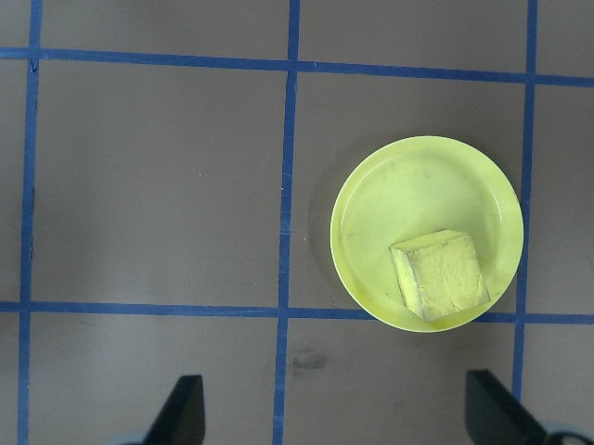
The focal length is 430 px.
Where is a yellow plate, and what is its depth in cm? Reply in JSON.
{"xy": [423, 184], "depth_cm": 41.6}
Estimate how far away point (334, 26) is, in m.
0.410
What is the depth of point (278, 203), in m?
0.413
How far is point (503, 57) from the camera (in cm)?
42.0
